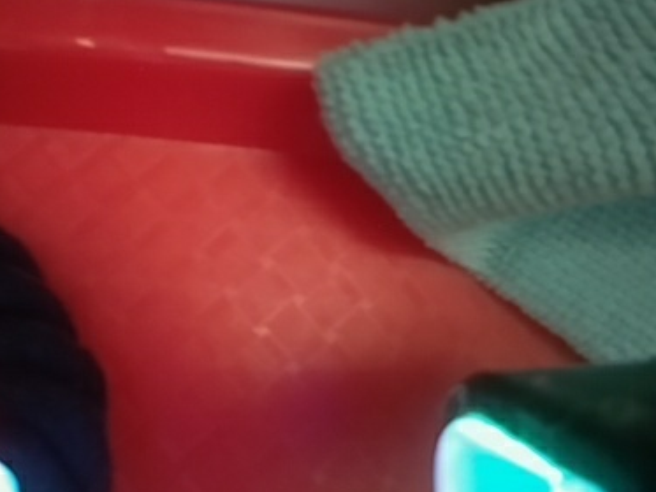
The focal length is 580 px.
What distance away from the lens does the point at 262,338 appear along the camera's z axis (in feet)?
0.33

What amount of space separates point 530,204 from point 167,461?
0.07 meters

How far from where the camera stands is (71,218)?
0.10 meters

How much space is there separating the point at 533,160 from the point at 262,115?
0.143 ft

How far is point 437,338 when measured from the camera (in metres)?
0.11

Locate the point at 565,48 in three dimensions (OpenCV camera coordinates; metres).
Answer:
(0.032, -0.027, 0.083)

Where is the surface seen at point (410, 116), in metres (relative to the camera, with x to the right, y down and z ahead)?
(0.012, -0.018, 0.084)

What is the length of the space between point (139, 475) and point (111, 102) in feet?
0.21

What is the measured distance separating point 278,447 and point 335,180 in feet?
0.16

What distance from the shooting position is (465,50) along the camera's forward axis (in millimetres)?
83

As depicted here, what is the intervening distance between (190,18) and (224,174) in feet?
0.09

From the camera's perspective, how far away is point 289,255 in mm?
103

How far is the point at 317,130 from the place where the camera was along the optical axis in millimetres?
103

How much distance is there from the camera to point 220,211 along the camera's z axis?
102 millimetres

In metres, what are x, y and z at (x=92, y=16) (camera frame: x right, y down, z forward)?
(-0.037, -0.037, 0.087)

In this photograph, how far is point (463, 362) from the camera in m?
0.11

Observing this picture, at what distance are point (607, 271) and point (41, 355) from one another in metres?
0.10

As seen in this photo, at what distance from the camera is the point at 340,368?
0.10 meters
